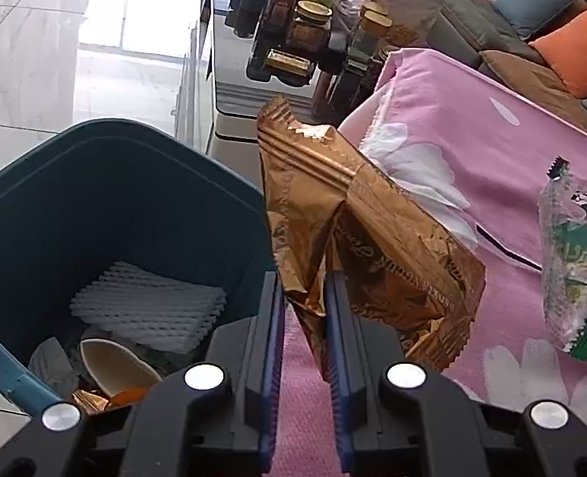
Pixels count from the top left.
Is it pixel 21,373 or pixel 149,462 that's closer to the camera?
pixel 149,462
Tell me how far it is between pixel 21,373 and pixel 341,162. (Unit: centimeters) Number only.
15.1
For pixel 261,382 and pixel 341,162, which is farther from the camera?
pixel 341,162
